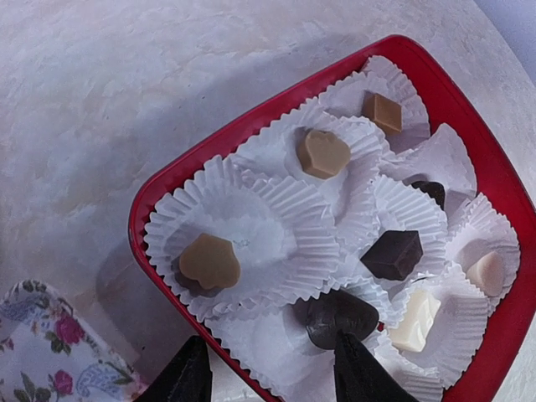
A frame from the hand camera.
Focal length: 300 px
(1) To move the red box seen at (447, 105) away from the middle of the image, do I slide it left or right?
Solution: right
(2) Suppose the image is a map with north at the top. Is the dark heart-shaped chocolate seen at (337, 310) north of the cream chocolate seen at (322, 152)?
Solution: no
